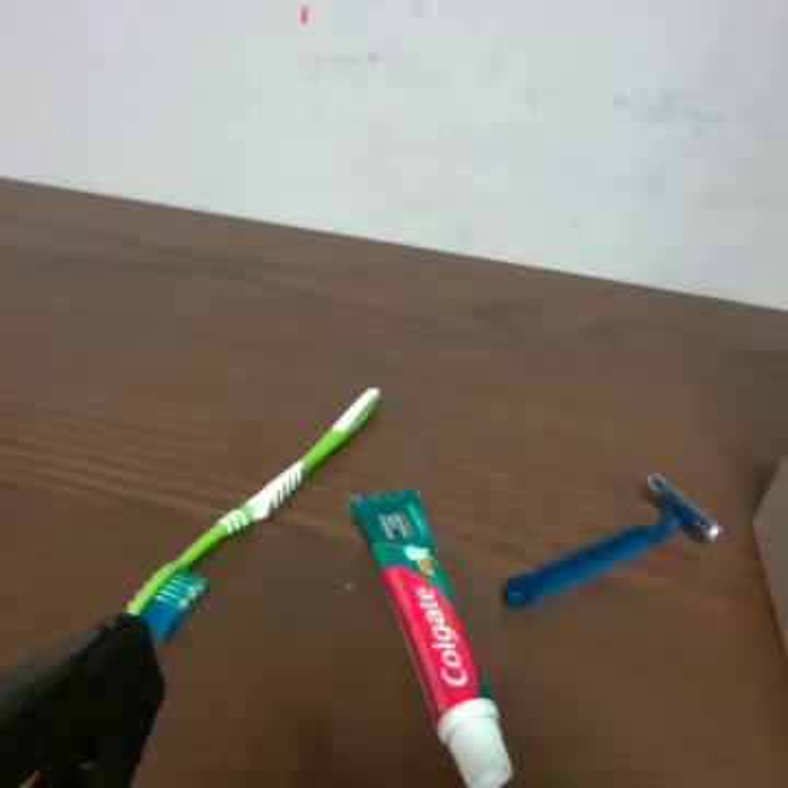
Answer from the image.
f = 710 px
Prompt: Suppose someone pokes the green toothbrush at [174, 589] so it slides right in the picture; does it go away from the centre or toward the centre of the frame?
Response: Toward the centre

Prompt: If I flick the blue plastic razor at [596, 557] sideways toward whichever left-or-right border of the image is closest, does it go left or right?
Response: Right

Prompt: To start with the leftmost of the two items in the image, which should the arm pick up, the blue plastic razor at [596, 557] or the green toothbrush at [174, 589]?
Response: The green toothbrush

